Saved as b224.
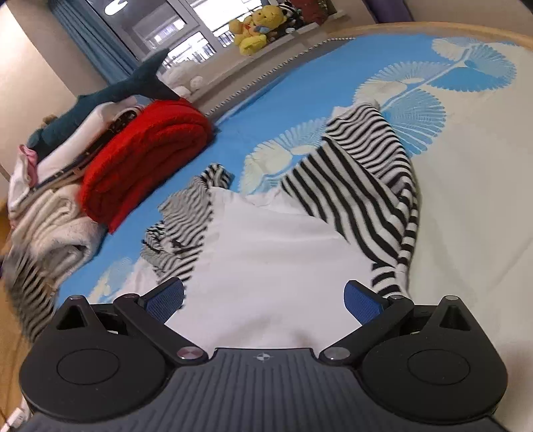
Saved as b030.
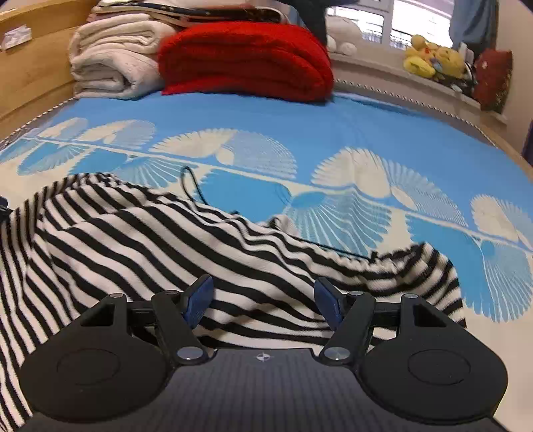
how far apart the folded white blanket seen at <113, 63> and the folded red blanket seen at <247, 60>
20.8 in
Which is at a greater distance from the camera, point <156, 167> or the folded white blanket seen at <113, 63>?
The folded white blanket seen at <113, 63>
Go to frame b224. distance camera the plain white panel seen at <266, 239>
11.4 in
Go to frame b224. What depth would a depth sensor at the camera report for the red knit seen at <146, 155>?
29.3 in
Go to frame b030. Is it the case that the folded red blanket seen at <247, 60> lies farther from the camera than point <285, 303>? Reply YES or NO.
YES
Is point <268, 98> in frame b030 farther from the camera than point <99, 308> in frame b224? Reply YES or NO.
YES
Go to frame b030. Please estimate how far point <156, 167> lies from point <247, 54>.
18.3 in
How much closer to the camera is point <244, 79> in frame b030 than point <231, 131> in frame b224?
4.2 in
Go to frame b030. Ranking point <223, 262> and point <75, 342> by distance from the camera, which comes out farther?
Point <223, 262>
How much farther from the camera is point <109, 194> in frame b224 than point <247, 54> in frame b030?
7.4 in
